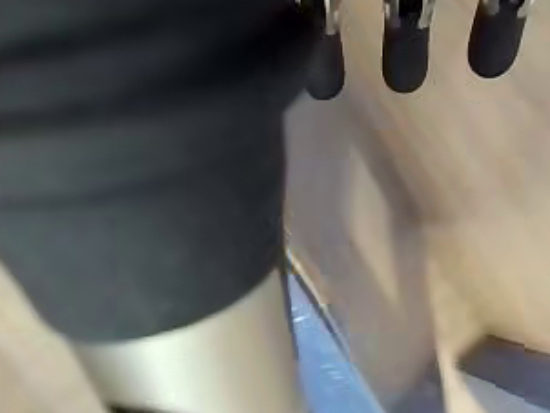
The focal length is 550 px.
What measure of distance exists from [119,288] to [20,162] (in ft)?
0.051

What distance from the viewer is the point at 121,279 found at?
0.186 feet

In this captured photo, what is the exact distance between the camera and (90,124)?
0.155ft

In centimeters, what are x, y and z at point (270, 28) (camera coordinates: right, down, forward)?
(0.0, -1.7, 5.2)

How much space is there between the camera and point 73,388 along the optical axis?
1.240 ft

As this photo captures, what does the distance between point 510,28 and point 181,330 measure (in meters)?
0.109

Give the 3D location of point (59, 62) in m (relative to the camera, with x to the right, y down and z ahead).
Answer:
(-0.017, -0.011, 0.045)

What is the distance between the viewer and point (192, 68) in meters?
0.048

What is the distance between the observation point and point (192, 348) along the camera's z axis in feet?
0.204

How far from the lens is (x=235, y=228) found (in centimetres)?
5.8

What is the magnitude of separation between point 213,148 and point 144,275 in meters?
0.015

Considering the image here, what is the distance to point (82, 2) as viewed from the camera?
43 mm

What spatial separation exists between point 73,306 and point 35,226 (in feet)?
0.033

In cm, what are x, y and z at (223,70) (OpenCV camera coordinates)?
(-0.4, -1.2, 4.9)

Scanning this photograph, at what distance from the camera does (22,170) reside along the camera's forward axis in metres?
0.049

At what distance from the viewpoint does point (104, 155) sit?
1.91 inches
